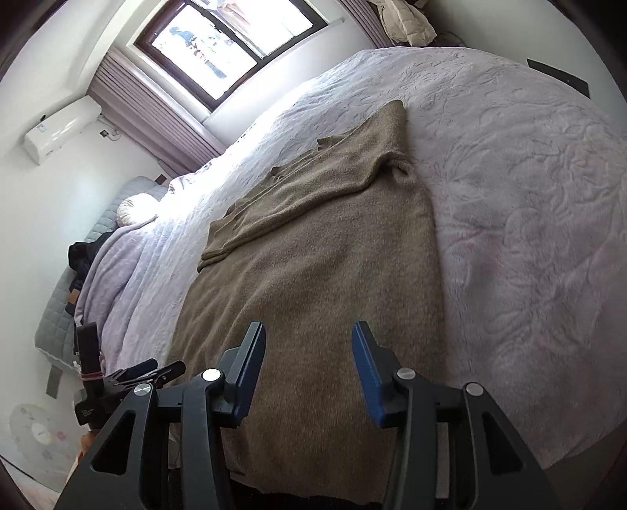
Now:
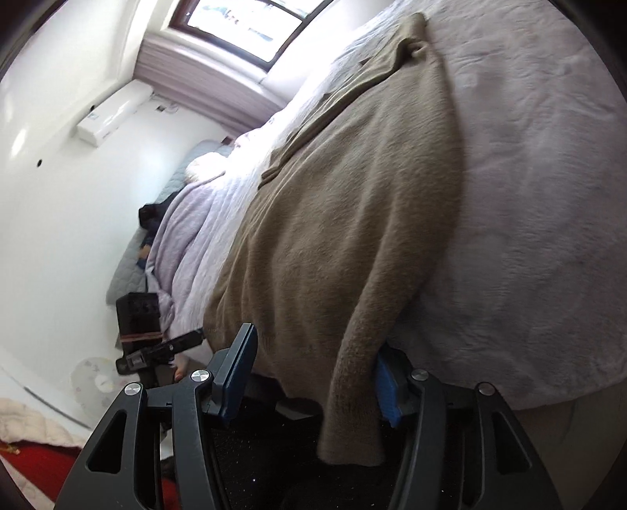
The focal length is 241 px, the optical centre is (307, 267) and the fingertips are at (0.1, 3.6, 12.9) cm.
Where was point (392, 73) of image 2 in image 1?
[365, 189]
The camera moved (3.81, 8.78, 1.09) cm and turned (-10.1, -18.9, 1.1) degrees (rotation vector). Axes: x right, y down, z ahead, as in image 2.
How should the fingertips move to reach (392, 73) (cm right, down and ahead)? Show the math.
Match in image 1: (365, 189)
Lens distortion: too large to triangulate
Depth ≈ 18.3 cm
Right of the camera ≈ 9.1 cm
Down from the camera ≈ -20.8 cm
Offset = (right, down, depth) - fingertips = (9.1, -20.8, 18.3) - (0.1, 3.6, 12.9) = (9.0, -24.4, 5.4) cm
Would the fingertips close on that exact spot? no
